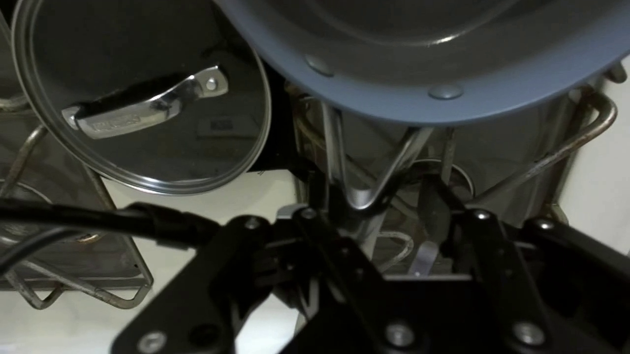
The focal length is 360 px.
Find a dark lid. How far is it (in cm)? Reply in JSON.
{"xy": [148, 157], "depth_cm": 28.7}
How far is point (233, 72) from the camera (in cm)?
23.8
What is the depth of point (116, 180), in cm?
29.6
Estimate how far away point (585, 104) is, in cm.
24.4
